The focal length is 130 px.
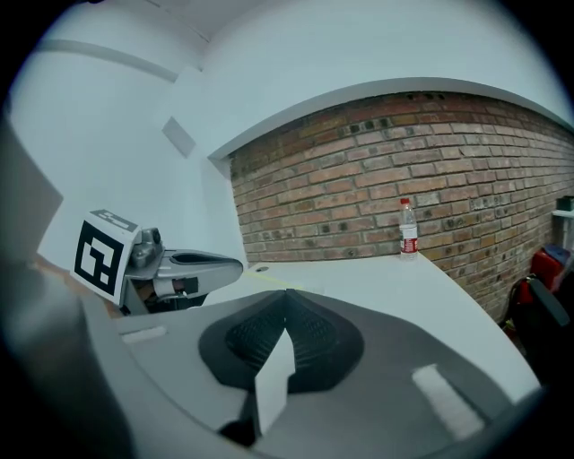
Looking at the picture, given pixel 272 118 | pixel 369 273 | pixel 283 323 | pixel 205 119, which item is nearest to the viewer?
pixel 283 323

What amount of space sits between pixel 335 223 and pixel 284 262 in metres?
0.336

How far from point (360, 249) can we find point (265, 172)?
603 mm

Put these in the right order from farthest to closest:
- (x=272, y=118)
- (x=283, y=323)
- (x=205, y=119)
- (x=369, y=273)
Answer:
1. (x=205, y=119)
2. (x=272, y=118)
3. (x=369, y=273)
4. (x=283, y=323)

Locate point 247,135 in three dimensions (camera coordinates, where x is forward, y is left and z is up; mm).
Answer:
(587, 195, 456)

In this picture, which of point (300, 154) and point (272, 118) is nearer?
point (272, 118)

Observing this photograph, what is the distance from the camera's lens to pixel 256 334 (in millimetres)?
70

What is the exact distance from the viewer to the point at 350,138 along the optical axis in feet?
1.636

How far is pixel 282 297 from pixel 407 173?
0.651 meters

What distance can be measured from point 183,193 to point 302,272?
0.737 meters

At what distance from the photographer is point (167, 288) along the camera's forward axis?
0.339 feet

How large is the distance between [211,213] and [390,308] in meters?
0.831

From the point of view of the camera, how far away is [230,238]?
761 millimetres

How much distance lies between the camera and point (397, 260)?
42.7 cm

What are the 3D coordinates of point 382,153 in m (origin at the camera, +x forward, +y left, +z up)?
(0.454, -0.396, 0.306)

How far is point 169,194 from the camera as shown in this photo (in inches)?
22.23

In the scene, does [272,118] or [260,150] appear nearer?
[272,118]

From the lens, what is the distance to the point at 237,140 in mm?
598

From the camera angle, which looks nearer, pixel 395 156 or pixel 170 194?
pixel 395 156

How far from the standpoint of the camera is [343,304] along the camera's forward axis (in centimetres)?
7.9

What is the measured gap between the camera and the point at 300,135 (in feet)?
1.925

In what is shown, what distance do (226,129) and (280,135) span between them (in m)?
0.279

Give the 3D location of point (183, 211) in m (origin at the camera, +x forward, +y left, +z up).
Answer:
(0.613, 0.549, 0.086)
